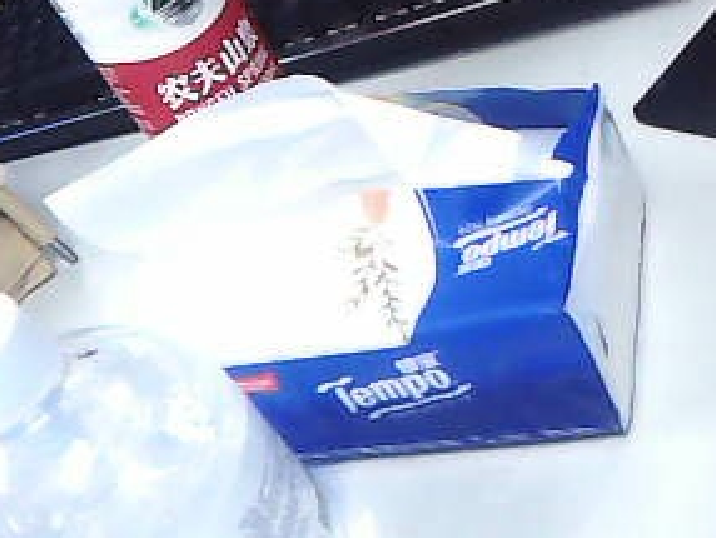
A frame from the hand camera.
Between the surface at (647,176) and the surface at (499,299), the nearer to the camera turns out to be the surface at (499,299).
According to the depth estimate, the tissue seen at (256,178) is 34.6 centimetres from the camera.
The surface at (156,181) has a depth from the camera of 34.5 centimetres.
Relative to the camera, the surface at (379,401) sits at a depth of 33.3 centimetres.
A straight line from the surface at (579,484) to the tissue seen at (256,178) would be 13.1 centimetres long.
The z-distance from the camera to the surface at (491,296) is 30.2 centimetres.
